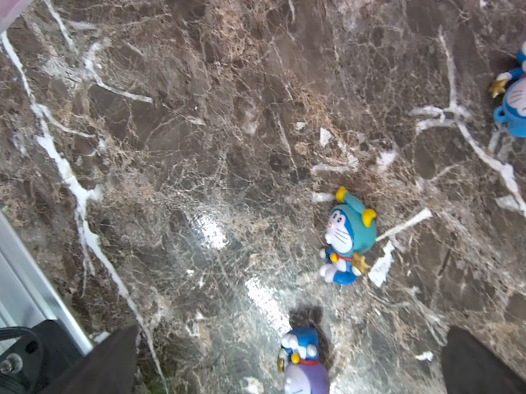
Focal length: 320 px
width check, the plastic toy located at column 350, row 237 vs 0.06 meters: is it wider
no

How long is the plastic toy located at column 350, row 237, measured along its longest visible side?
roughly 0.05 meters

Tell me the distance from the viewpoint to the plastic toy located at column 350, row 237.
roughly 0.18 meters

